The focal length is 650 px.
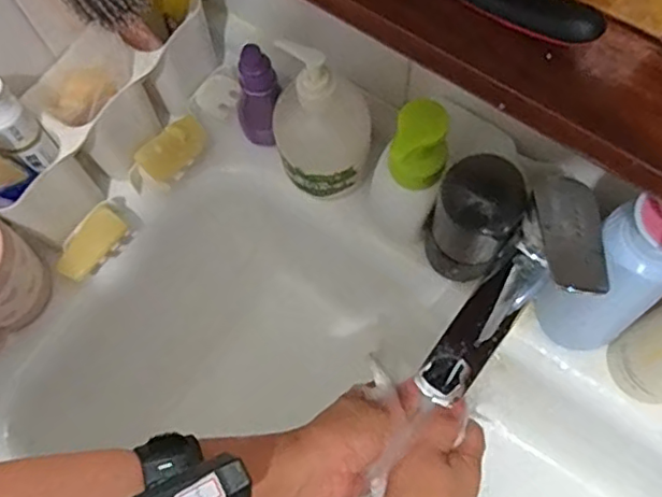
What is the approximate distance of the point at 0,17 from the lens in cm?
47.5

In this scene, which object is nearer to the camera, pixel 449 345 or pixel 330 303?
pixel 449 345

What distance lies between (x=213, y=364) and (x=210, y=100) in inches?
10.52

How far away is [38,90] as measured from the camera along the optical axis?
0.527 m

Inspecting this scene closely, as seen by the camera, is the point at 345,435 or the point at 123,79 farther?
the point at 123,79

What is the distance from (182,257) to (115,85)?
181 millimetres

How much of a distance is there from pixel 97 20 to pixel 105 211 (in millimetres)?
160

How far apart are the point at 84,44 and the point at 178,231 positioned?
7.44 inches

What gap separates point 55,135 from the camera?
0.515m

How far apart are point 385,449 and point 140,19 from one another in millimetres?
390

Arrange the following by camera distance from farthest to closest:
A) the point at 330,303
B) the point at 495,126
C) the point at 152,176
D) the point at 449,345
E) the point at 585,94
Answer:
1. the point at 330,303
2. the point at 152,176
3. the point at 495,126
4. the point at 449,345
5. the point at 585,94

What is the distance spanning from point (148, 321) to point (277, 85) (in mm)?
263

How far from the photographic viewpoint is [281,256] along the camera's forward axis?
0.670 meters

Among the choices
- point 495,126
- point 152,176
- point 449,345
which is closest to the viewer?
point 449,345

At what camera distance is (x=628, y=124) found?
0.867ft

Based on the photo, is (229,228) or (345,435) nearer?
(345,435)

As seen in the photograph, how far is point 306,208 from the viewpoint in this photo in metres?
0.654

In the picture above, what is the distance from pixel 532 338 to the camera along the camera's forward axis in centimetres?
54.6

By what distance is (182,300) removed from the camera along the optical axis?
647 mm

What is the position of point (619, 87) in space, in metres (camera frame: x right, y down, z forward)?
(0.120, -0.067, 0.268)

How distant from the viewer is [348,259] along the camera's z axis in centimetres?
68.1

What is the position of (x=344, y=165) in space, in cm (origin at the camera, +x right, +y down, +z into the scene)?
(1.1, -7.1, 54.9)

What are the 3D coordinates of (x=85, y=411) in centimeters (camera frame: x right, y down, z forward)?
(-23.6, 15.7, 62.2)
